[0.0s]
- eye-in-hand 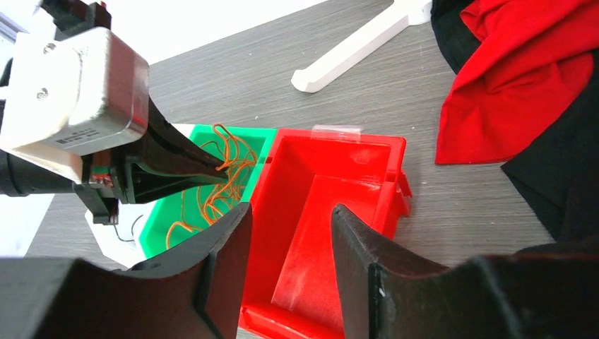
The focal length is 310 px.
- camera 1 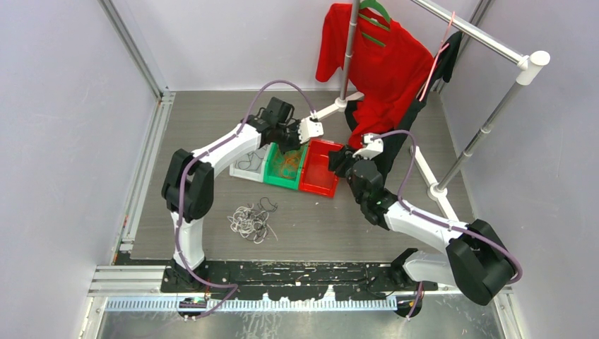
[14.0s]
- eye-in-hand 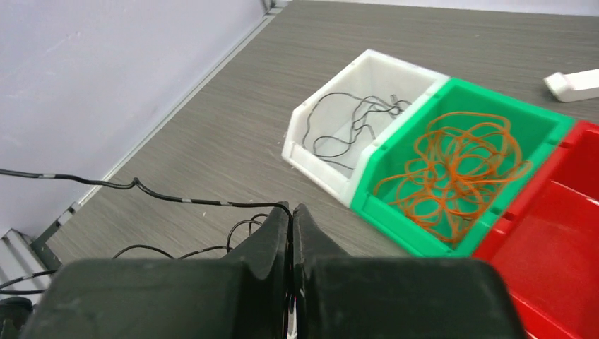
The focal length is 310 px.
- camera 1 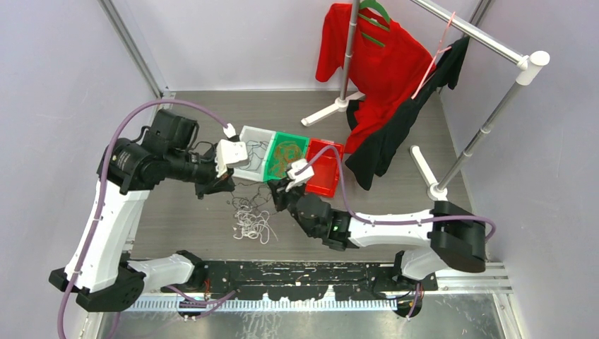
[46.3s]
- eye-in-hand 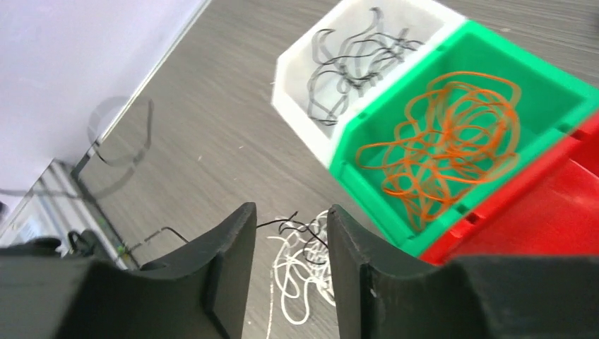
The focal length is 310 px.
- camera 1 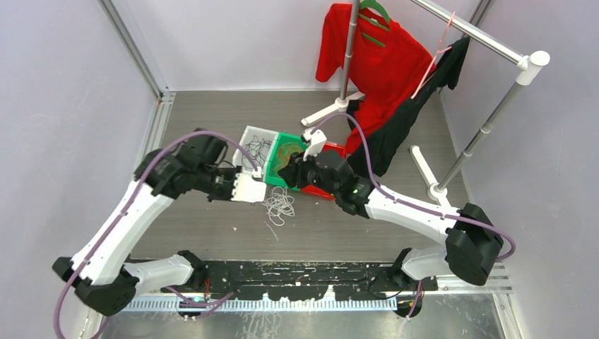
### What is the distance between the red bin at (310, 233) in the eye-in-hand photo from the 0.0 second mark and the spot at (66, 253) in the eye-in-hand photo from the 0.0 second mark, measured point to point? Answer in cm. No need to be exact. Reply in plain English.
It's about 44 centimeters.

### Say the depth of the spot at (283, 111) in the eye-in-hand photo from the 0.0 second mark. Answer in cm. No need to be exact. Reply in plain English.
Around 42 centimeters.

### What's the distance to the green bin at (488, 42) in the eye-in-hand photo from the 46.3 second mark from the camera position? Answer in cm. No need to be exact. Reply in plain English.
I'd say 25 centimeters.

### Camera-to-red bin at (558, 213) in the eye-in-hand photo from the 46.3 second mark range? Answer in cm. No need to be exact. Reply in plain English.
26 centimeters or so.

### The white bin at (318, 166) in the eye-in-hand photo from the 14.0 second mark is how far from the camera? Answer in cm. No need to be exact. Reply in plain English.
It's 36 centimeters away.

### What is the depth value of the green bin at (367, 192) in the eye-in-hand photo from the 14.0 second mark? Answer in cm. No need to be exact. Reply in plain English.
Roughly 32 centimeters.

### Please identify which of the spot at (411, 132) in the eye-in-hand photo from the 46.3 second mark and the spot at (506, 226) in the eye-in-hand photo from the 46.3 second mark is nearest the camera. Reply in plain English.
The spot at (506, 226) in the eye-in-hand photo from the 46.3 second mark is closer to the camera.

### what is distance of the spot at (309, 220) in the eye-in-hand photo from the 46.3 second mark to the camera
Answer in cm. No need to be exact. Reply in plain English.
35 centimeters, roughly.

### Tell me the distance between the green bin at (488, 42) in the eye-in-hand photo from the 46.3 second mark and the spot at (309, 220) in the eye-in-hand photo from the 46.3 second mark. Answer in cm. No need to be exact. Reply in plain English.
Around 24 centimeters.

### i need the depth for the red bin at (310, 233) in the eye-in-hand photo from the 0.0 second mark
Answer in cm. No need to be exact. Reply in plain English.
About 32 centimeters.

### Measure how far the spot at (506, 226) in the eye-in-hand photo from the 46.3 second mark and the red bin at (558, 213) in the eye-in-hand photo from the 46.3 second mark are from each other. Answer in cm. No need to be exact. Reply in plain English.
Straight line: 4 centimeters.

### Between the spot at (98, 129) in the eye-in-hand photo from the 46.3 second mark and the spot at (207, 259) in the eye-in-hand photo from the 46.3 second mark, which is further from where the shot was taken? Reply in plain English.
The spot at (98, 129) in the eye-in-hand photo from the 46.3 second mark.

